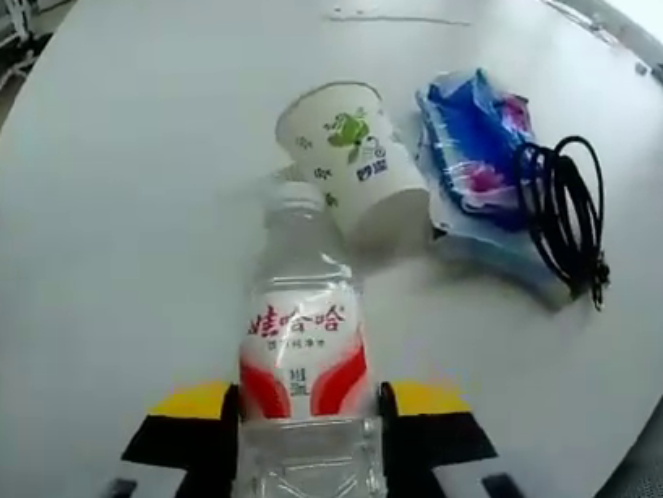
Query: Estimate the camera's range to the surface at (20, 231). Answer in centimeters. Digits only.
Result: 17.9
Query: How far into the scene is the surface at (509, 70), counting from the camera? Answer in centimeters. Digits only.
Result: 39.5
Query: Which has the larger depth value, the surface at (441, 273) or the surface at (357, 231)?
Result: surface at (441, 273)
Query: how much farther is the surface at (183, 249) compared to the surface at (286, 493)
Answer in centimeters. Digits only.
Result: 10.6
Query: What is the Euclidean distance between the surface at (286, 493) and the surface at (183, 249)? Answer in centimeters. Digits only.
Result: 15.0
